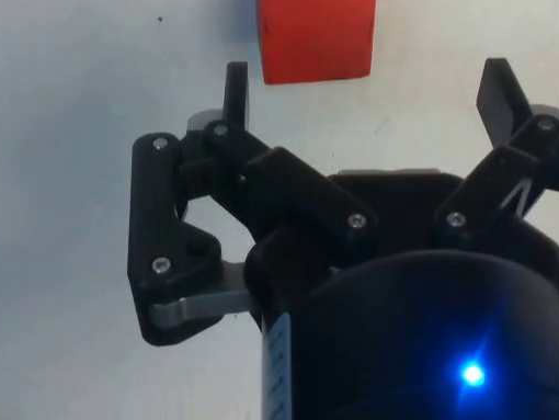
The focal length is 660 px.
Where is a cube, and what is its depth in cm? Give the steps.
Position in the image: (316, 8)
Edges: (257, 15), (375, 7)
Apparent size = √((375 − 257)² + (15 − 7)²) = 118 px
Physical size ≈ 5.1 cm
Distance = focal length × physical size ÷ apparent size = 660 × 5.1 ÷ 118 = 28.5 cm
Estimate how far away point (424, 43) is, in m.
0.356
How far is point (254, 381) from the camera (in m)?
0.515
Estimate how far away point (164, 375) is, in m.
0.502
